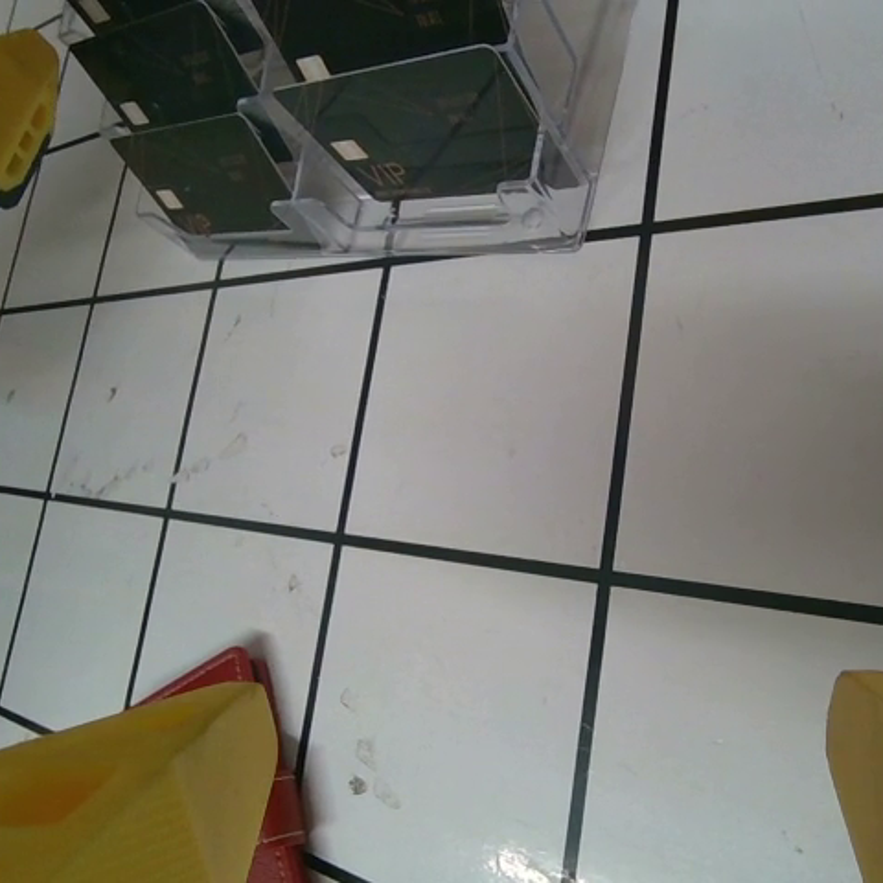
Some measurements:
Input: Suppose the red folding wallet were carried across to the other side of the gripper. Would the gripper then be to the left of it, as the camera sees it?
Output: yes
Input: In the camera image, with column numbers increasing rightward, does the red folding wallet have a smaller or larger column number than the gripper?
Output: smaller
